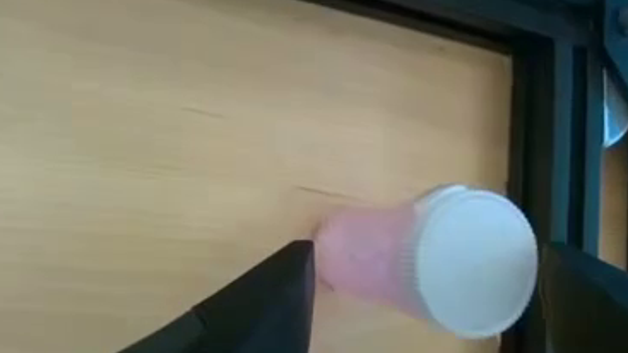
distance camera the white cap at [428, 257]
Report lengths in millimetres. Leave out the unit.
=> 98
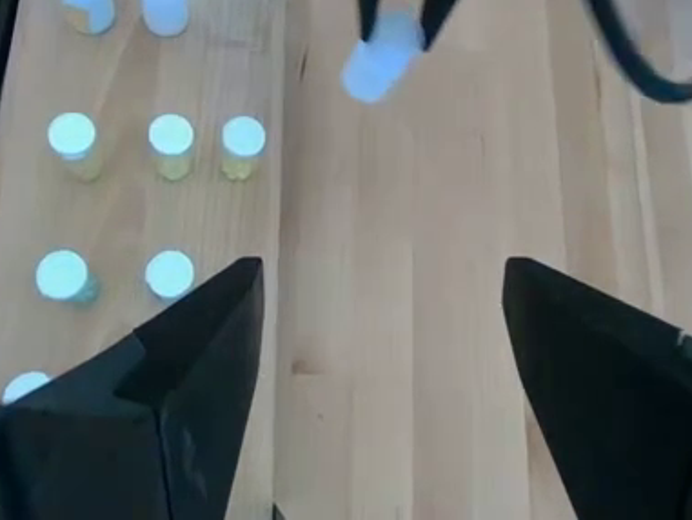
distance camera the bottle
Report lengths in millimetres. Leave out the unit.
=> 339
